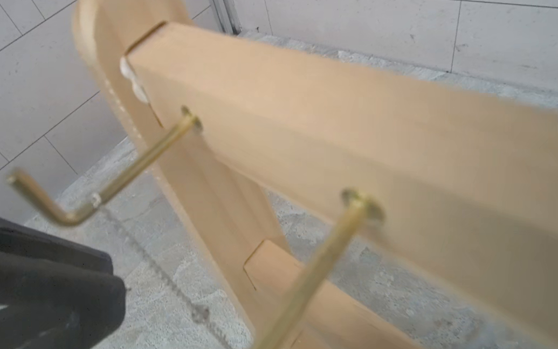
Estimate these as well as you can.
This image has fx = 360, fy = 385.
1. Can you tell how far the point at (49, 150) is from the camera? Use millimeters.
about 533mm
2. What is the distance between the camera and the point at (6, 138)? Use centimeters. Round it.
about 48cm
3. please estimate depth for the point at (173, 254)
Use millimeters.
about 391mm
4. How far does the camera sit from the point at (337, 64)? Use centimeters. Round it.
about 6cm
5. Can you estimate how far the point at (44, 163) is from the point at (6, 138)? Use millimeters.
about 65mm
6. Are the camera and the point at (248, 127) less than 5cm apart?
nope
